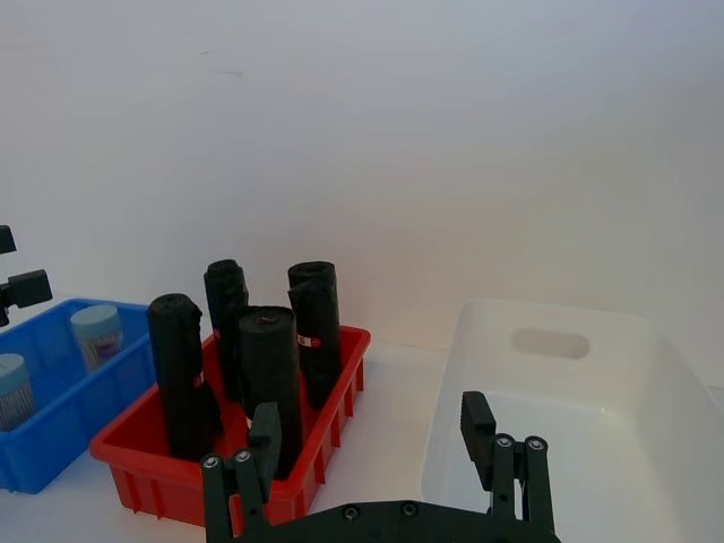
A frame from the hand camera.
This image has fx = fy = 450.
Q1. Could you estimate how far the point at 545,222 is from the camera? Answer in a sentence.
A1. The camera sees the point at 545,222 at a depth of 504 mm.

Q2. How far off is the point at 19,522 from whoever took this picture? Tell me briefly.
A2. The point at 19,522 is at a depth of 366 mm.

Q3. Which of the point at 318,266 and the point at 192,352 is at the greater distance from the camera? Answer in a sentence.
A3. Of the point at 318,266 and the point at 192,352, the one sitting further away is the point at 318,266.

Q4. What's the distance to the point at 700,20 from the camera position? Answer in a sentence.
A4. Relative to the camera, the point at 700,20 sits at a depth of 404 mm.

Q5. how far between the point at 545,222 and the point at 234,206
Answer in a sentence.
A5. The point at 545,222 and the point at 234,206 are 398 mm apart.

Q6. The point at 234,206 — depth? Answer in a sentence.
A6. In camera coordinates, the point at 234,206 has a depth of 610 mm.

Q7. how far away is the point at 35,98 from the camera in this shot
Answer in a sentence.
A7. In this image, the depth of the point at 35,98 is roughly 634 mm.

